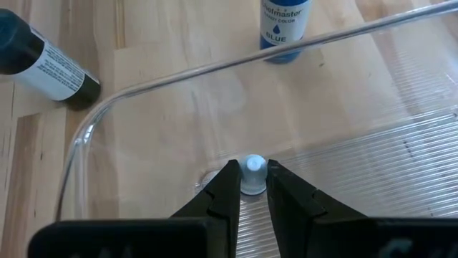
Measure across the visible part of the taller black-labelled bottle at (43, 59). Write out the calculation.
True size ≈ 3.2 cm
Opposite edges: (24, 84), (54, 46)
Size in pixels = sqrt((54 - 24)^2 + (84 - 46)^2) = 48 px
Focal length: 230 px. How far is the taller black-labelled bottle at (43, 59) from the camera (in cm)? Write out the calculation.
Depth = focal length * true size / size in pixels = 230 * 3.2 / 48 = 15.3 cm
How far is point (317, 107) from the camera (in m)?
0.177
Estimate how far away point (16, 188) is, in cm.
18.0
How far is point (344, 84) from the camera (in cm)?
18.0
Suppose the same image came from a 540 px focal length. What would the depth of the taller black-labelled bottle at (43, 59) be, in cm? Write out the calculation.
Depth = focal length * true size / size in pixels = 540 * 3.2 / 48 = 36.0 cm
